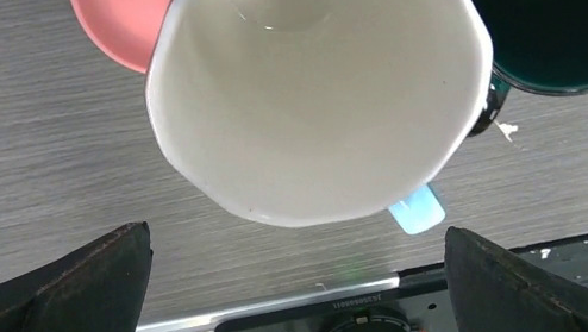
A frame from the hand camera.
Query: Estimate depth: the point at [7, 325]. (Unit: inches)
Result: 3.1 inches.
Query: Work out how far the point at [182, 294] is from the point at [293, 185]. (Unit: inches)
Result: 8.3 inches.
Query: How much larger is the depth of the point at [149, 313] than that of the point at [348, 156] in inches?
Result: 7.3 inches.
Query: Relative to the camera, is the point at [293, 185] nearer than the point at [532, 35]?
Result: Yes.
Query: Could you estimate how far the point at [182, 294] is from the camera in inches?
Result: 13.1 inches.
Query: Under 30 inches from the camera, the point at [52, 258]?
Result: Yes.
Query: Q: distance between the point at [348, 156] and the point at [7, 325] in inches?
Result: 3.9 inches.
